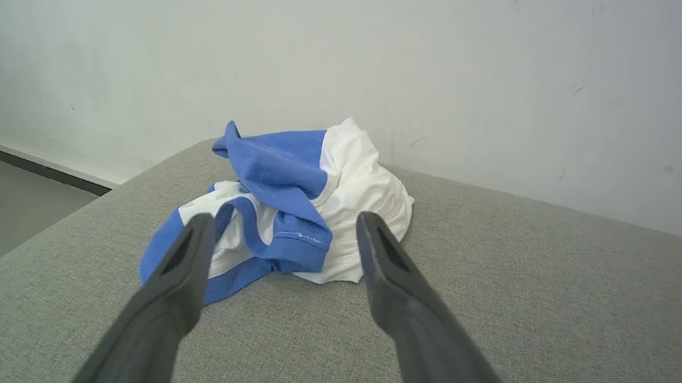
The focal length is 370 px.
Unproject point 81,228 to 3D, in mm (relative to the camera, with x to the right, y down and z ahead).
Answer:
(-258, 38, 340)

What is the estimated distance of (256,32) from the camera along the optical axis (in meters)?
0.644

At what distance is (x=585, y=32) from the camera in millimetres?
509

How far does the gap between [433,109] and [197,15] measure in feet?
1.542

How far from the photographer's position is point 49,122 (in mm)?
950

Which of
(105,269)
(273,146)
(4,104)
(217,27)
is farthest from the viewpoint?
(4,104)

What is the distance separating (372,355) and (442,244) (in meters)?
0.141

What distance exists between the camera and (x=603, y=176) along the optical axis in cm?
59.0

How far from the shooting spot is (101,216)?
359mm

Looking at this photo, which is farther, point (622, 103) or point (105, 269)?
point (622, 103)

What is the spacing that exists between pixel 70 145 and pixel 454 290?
110.8cm

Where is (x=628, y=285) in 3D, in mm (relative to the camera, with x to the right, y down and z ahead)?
(246, 81, 342)

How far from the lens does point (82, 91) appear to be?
85.0 cm

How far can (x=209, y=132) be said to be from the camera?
30.86 inches

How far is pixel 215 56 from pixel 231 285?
0.558 metres

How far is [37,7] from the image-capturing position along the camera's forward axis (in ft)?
2.506

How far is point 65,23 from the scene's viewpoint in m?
0.761

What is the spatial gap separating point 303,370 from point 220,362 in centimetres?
5.4

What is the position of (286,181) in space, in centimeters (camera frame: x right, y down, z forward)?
(-4.5, -0.8, 29.7)

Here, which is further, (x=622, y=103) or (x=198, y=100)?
(x=198, y=100)

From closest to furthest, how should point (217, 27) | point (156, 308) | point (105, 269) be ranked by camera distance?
point (156, 308) < point (105, 269) < point (217, 27)

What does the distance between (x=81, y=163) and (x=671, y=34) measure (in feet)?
4.223
